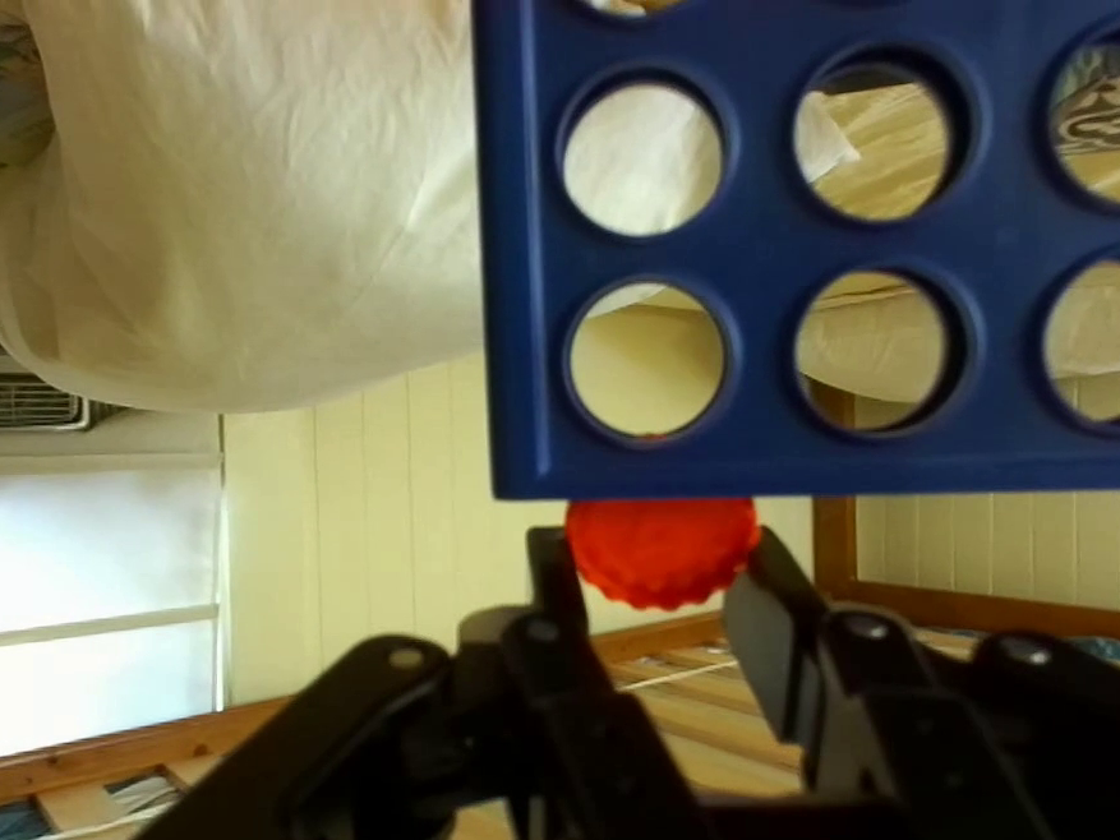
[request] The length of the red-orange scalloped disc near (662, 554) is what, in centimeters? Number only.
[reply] 3.0
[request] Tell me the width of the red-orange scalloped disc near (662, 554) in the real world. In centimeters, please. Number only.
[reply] 1.8
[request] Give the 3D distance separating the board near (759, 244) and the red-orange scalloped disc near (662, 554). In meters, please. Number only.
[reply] 0.052
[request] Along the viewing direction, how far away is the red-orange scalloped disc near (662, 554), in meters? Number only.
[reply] 0.155
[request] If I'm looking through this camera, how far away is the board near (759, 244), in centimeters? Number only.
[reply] 14.3
